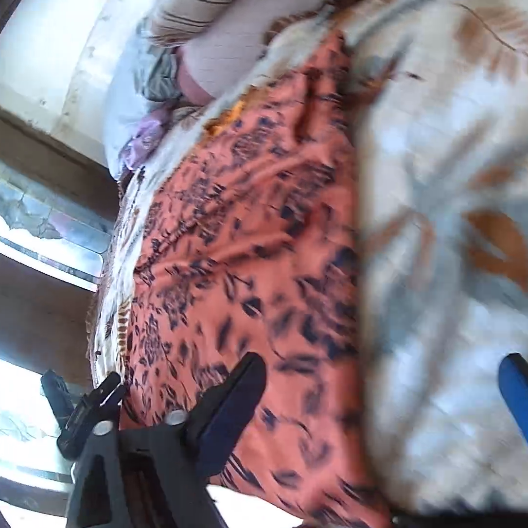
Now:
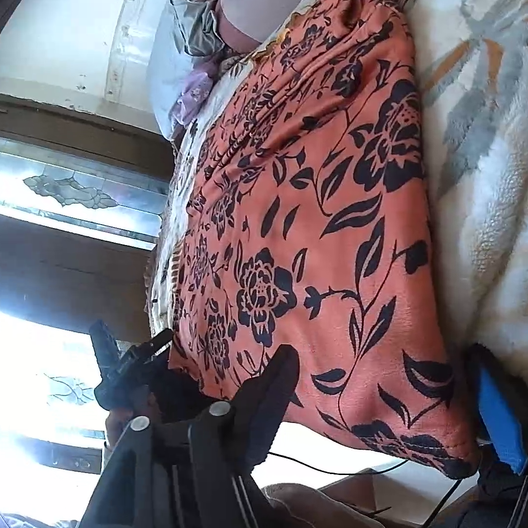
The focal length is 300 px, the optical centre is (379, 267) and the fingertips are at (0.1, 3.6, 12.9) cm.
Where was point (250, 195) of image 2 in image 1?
[202, 302]
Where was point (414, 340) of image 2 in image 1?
[347, 469]
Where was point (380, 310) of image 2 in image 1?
[322, 445]
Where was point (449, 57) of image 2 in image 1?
[387, 227]
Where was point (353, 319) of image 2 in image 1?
[302, 440]
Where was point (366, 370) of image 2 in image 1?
[312, 480]
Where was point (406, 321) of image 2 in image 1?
[341, 456]
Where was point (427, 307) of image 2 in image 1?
[355, 452]
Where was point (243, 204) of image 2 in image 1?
[197, 309]
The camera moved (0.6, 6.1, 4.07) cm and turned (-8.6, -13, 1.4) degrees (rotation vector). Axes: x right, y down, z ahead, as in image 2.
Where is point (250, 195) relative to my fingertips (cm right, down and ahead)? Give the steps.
In image 1: (202, 302)
Lens distortion: too large to triangulate
Depth ≈ 24.6 cm
Right of the camera ≈ -11.7 cm
Down from the camera ≈ -6.5 cm
From the fingertips = (right, down, depth) - fingertips = (-11.7, -6.5, 24.6) - (0.1, 3.6, 12.9) = (-11.8, -10.1, 11.7) cm
Is that point where the fingertips would close? no
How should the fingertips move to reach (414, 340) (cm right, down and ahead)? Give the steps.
In image 1: (347, 469)
Lens distortion: too large to triangulate
Depth ≈ 11.0 cm
Right of the camera = (x - centre x) · depth / focal length = (414 - 379) · 11.0 / 300 = 1.3 cm
Down from the camera = (y - centre y) · depth / focal length = (340 - 267) · 11.0 / 300 = 2.7 cm
From the fingertips = (right, down, depth) - fingertips = (1.3, 2.7, 11.0) - (0.1, 3.6, 12.9) = (1.2, -0.9, -1.9) cm
Is that point where the fingertips would close? maybe
